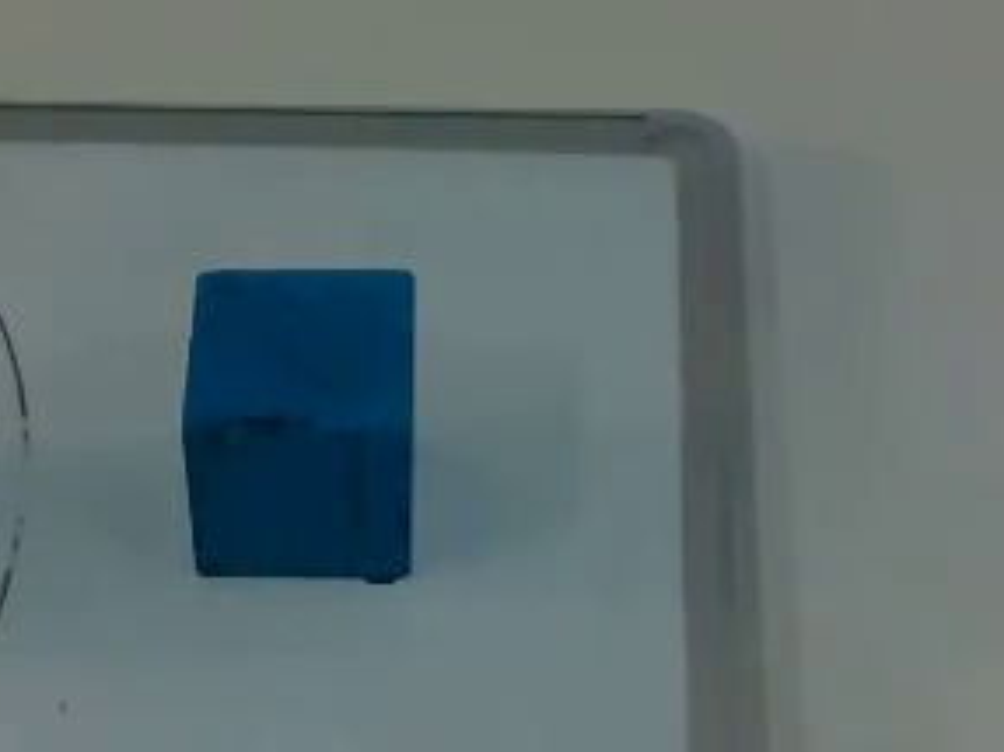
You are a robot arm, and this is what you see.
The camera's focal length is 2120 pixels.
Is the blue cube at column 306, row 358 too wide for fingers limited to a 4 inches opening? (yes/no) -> No.
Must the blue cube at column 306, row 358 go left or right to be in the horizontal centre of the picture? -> right
